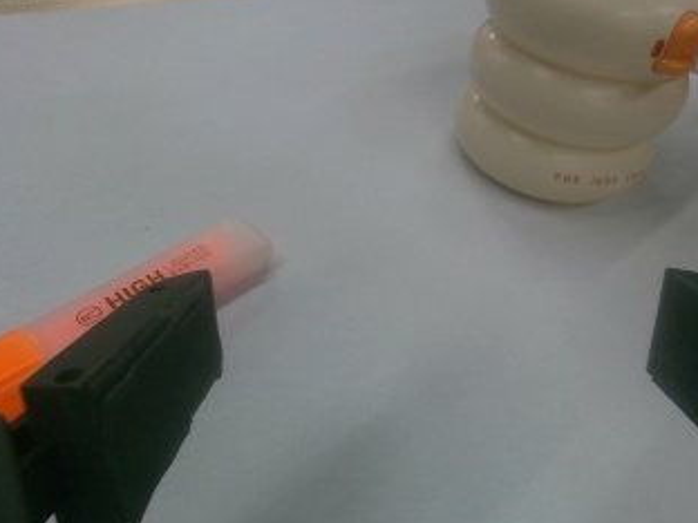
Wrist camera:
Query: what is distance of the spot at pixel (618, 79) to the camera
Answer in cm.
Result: ~18.1 centimetres.
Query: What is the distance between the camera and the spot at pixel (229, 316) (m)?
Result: ~0.175 metres.
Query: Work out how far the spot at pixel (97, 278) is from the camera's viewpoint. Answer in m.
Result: ~0.184 metres.
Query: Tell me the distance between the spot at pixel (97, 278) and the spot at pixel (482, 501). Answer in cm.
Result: ~15.2 centimetres.
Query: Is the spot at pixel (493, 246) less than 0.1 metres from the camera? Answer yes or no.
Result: No.
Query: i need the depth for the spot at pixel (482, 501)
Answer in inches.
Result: ~5.4 inches.
